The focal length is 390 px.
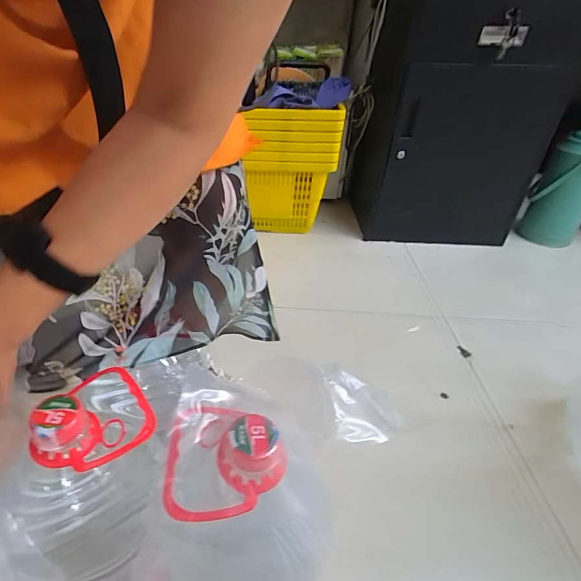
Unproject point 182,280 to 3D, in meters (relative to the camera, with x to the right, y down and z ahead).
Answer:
(-0.119, -0.011, 0.407)

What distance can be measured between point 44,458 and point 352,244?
1.152m

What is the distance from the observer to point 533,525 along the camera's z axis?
0.617 m

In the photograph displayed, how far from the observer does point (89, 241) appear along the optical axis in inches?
10.27

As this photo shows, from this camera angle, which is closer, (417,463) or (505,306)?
(417,463)

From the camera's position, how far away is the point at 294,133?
110.3 centimetres

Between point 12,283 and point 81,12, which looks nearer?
point 12,283

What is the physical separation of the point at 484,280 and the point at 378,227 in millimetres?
370

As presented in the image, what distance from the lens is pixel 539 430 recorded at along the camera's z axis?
0.711 metres

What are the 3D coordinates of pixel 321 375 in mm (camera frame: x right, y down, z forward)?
(32, 102, 468)

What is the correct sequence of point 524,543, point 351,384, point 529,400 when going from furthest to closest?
point 529,400, point 524,543, point 351,384

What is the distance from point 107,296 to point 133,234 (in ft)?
0.449

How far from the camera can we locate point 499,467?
0.694m

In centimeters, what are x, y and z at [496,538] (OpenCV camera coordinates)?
(29.1, 35.9, 59.7)

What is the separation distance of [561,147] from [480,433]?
104.2 centimetres

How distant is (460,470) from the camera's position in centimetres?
69.4

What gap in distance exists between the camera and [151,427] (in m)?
0.308

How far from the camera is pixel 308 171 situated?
1157 mm

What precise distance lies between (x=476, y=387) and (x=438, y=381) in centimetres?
6.8

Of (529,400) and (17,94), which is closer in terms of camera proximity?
(17,94)

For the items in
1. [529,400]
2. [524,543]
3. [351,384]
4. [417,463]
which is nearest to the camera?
[351,384]

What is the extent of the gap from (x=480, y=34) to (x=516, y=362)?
0.851 meters

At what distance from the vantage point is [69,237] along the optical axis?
0.258 metres
